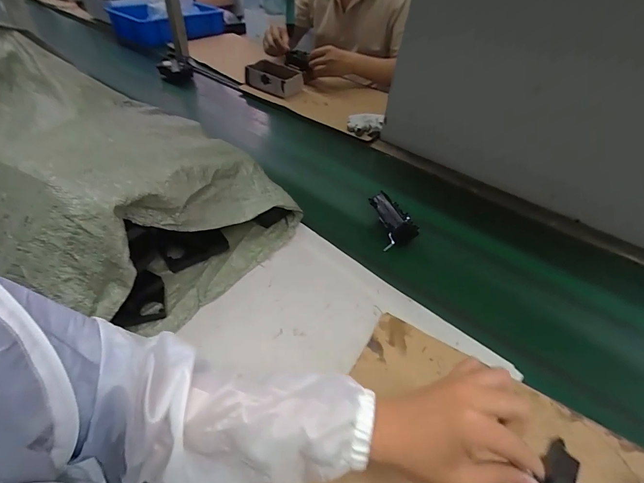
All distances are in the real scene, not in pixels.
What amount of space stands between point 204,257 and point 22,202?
0.256 meters

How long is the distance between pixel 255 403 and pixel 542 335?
1.619 feet

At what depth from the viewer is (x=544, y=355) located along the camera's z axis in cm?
53.9

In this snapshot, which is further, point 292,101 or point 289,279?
point 292,101

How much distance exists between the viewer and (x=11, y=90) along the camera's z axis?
692 mm

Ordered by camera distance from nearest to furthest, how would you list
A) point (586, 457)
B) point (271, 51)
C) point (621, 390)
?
point (586, 457)
point (621, 390)
point (271, 51)

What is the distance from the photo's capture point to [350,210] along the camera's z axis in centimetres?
73.8

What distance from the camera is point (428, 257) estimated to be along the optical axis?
0.655m

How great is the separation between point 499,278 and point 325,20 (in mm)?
1779

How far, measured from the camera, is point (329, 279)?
0.582m

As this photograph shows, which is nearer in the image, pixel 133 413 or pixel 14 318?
pixel 14 318

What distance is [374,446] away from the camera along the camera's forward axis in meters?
0.297

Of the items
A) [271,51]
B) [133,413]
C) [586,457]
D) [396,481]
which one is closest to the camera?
[133,413]

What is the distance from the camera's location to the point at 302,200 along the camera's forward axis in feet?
2.501

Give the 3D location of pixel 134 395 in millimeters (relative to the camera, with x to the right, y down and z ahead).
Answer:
(-169, 138, 302)

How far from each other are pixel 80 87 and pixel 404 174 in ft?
2.481

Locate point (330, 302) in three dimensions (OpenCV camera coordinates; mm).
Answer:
(13, 100, 553)

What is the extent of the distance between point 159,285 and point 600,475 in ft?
2.063

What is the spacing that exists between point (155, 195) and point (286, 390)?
12.63 inches

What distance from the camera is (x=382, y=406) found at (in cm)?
31.8

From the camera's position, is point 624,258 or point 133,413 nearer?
point 133,413

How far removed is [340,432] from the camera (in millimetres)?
293

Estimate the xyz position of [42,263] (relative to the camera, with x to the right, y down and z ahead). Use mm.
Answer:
(-370, 29, 442)
